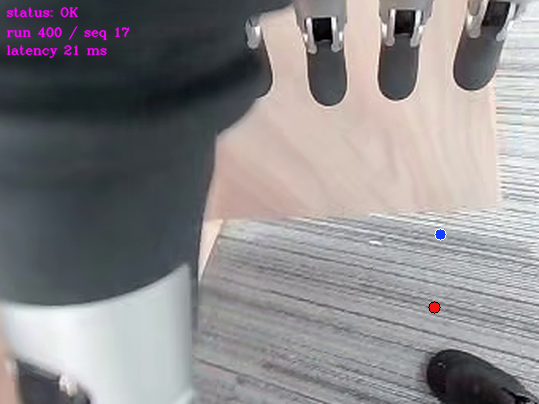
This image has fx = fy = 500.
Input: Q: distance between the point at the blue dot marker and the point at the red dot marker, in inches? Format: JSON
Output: {"answer_in": 3.4}
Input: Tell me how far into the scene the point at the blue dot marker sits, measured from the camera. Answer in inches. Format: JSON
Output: {"answer_in": 22.9}
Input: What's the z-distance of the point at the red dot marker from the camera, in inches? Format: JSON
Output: {"answer_in": 22.2}
